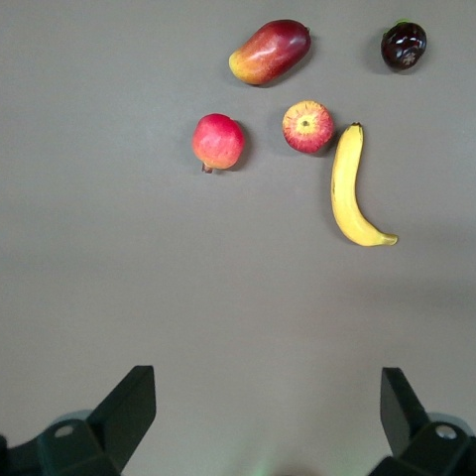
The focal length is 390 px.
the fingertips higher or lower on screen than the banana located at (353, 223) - Lower.
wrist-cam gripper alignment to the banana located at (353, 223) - Right by 4.0 in and up by 2.1 in.
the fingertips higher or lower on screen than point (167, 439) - Higher.
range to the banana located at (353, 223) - 22.7 in.
